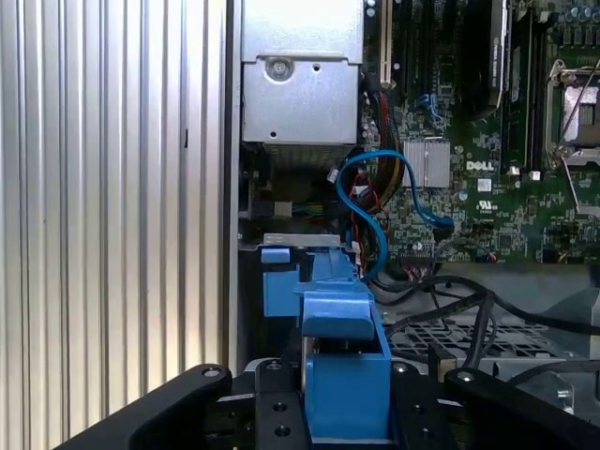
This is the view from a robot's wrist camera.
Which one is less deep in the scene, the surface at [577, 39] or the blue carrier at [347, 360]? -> Going with the blue carrier at [347, 360].
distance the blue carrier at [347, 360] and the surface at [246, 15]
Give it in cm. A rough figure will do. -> Straight line: 18 cm.
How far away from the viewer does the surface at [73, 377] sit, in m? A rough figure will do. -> About 0.36 m from the camera.
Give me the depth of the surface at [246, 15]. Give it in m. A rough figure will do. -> Around 0.20 m.
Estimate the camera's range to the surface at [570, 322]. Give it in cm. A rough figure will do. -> I'd say 29 cm.
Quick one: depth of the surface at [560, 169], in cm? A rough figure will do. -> About 35 cm.
